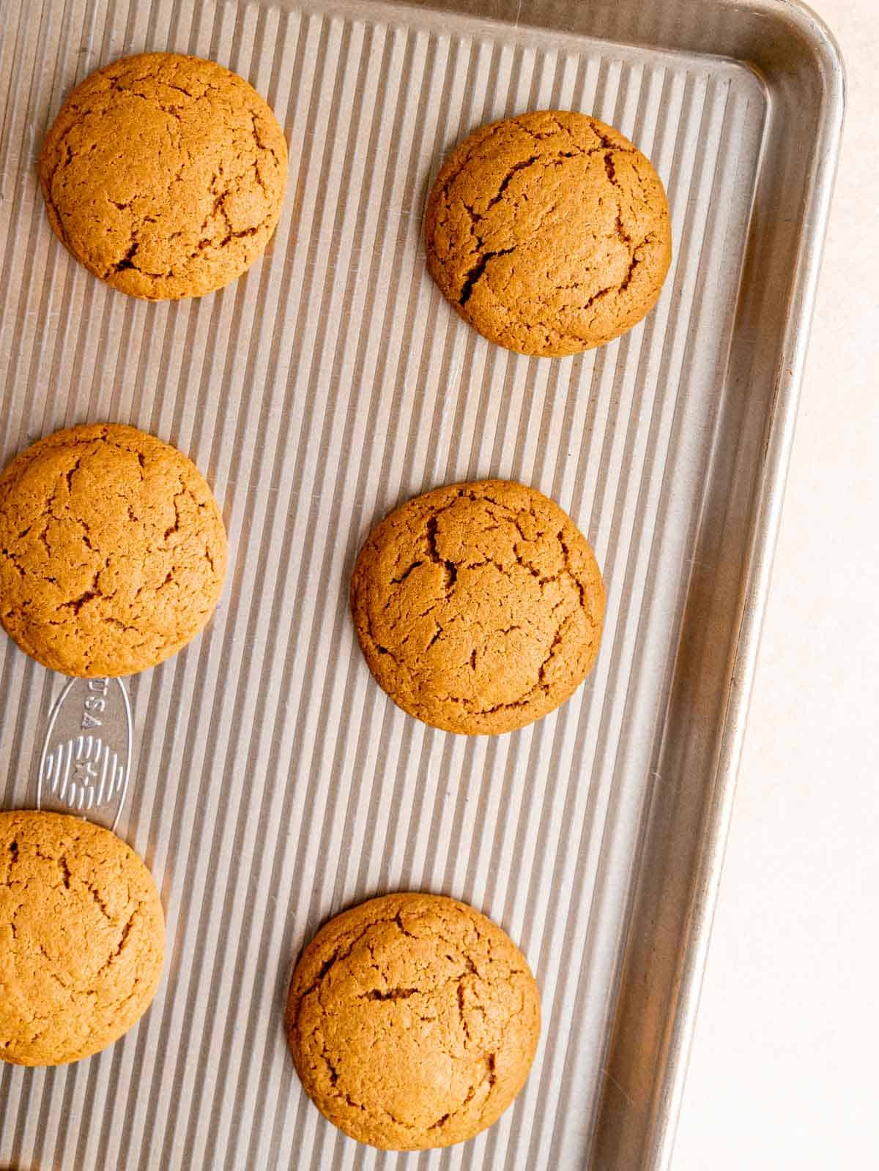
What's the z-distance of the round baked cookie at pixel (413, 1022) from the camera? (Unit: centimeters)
Approximately 38.8 centimeters.
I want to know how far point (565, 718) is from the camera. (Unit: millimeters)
416 millimeters.
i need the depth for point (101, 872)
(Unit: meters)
Point (101, 872) sits about 0.394 meters away.
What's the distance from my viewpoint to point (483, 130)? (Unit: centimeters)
Estimated at 40.5 centimeters.
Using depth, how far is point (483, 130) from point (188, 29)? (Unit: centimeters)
Around 9.1 centimeters, point to point.
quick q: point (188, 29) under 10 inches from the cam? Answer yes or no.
no
